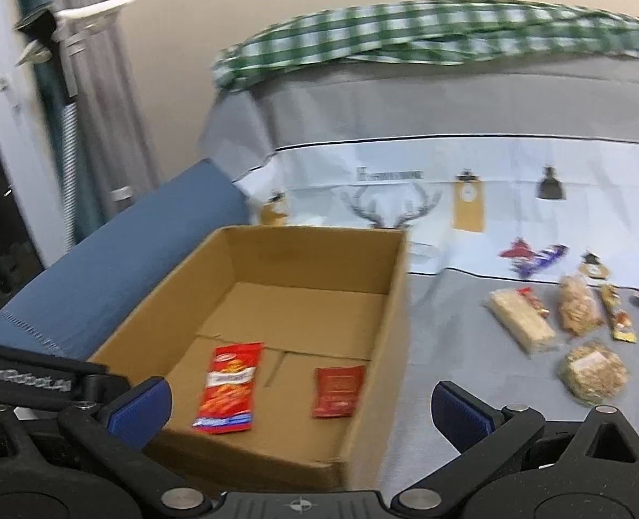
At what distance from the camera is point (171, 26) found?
37.10 inches

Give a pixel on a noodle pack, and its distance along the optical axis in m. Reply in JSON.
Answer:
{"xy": [576, 304], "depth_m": 0.464}

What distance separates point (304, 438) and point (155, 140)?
3.539 feet

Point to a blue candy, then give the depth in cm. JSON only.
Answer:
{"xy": [535, 258], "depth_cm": 59.0}

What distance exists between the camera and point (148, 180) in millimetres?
1150

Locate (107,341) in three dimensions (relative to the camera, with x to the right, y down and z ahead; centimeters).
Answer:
(-22.8, 8.5, 38.5)

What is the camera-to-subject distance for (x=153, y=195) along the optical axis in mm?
683

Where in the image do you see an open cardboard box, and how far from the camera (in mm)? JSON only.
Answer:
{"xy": [392, 304], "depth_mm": 381}

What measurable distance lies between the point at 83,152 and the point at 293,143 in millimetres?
540

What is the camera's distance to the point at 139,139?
43.43 inches

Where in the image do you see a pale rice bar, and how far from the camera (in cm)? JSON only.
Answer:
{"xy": [522, 325], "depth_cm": 46.6}

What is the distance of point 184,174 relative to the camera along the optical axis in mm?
784

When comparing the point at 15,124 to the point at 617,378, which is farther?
the point at 15,124

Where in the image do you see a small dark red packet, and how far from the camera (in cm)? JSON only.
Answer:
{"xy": [338, 391], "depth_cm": 40.6}

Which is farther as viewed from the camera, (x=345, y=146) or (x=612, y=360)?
(x=345, y=146)

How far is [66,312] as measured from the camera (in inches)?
16.08

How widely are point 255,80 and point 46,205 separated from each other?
78.8cm

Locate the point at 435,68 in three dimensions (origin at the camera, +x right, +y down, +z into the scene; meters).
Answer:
(0.223, -0.367, 0.691)

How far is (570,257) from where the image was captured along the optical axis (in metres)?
0.598

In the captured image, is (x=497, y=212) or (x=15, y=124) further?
(x=15, y=124)

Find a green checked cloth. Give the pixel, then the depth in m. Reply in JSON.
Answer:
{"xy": [414, 34], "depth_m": 0.674}

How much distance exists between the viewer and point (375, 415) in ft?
1.041

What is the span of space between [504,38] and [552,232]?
0.376 m
